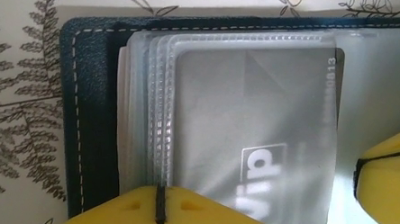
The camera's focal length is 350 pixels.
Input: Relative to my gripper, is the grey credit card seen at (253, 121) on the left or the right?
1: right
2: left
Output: 1
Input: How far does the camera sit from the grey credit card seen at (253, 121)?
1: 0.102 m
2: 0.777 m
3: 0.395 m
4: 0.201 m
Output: 1
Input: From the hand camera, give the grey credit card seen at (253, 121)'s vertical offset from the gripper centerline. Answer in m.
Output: 0.016 m up
